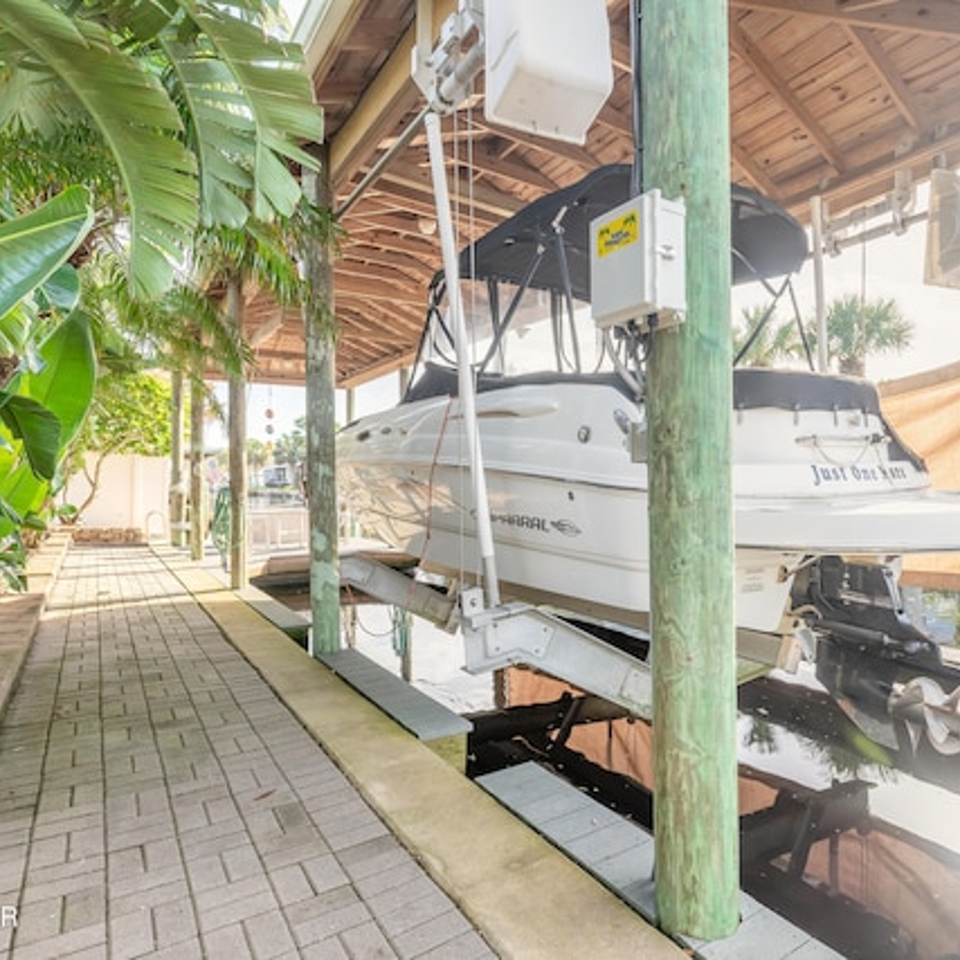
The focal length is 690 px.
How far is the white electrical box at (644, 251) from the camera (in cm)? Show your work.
Opposite edges: (657, 189), (658, 326)
Real size: about 32.5 cm
Size in pixels = sqrt((658 - 657)^2 + (326 - 189)^2) = 137 px
Depth = focal length * real size / size in pixels = 690 * 32.5 / 137 = 163.7 cm
